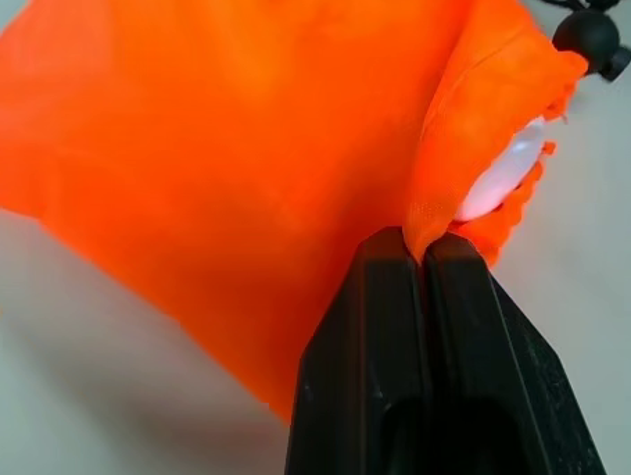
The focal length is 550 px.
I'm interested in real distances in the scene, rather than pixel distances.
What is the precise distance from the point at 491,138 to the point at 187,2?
11.5 centimetres

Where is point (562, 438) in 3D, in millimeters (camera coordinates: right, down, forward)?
(26, 21, 57)

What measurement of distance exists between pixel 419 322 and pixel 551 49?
58 mm

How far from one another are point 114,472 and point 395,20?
0.416 feet

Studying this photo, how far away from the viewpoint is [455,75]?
0.10 metres

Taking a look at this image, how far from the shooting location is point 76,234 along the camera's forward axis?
0.16m

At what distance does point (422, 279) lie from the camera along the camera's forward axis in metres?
0.07

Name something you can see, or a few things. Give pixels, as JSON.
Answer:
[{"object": "white tube", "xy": [502, 171]}]

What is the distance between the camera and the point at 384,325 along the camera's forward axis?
67 mm

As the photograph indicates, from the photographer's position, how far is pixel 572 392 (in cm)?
6.1

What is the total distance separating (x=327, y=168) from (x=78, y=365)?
0.08 m

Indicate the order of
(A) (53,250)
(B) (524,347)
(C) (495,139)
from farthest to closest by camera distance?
1. (A) (53,250)
2. (C) (495,139)
3. (B) (524,347)

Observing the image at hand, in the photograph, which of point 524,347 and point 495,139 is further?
point 495,139

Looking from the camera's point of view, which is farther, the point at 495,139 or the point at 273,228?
the point at 273,228

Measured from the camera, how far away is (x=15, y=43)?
0.611ft

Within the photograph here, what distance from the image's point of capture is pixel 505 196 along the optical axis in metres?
0.12

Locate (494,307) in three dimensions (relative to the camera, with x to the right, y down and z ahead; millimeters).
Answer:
(22, 9, 68)

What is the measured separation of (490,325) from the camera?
0.07 meters
